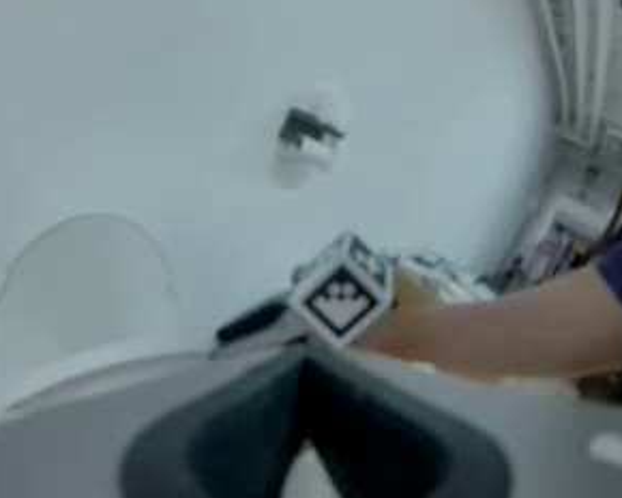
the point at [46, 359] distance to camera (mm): 441
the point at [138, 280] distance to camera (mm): 515
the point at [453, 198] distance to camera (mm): 1992
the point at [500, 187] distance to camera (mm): 2613
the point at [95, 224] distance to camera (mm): 431
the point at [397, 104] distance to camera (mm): 1144
